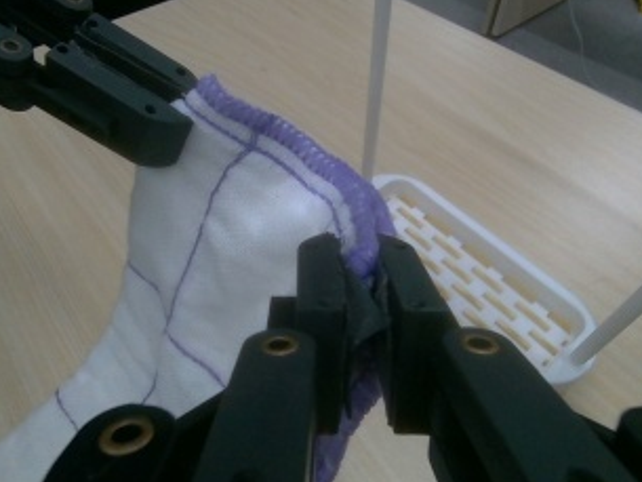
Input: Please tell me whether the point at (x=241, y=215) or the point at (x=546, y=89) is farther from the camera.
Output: The point at (x=546, y=89).
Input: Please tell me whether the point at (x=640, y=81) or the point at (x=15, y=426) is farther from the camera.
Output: The point at (x=640, y=81).
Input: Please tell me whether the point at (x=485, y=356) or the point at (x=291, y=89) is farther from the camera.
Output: The point at (x=291, y=89).
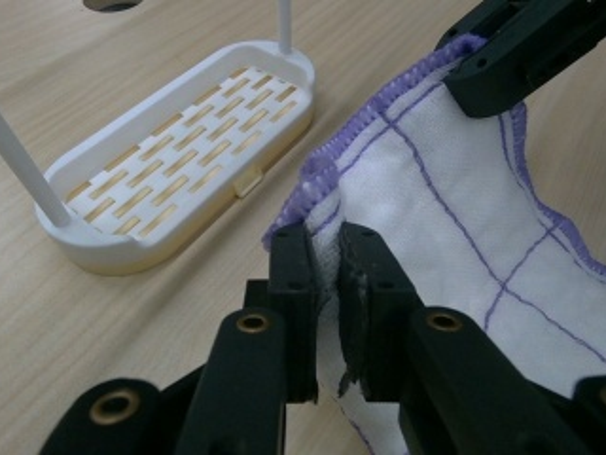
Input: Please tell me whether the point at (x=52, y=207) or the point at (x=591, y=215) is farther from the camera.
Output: The point at (x=591, y=215).
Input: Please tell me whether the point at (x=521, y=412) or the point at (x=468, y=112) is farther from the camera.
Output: The point at (x=468, y=112).
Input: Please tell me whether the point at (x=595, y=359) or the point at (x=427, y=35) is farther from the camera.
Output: The point at (x=427, y=35).
